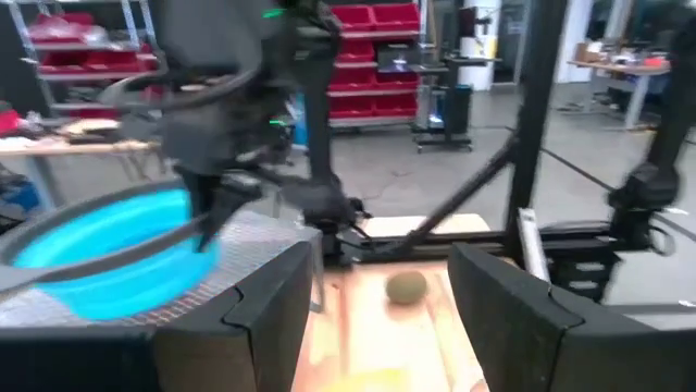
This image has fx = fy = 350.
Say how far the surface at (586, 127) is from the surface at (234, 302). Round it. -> 554 centimetres
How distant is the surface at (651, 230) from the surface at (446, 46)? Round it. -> 384 centimetres
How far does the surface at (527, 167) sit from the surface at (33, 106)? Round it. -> 559 centimetres
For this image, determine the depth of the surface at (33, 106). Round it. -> 421 centimetres
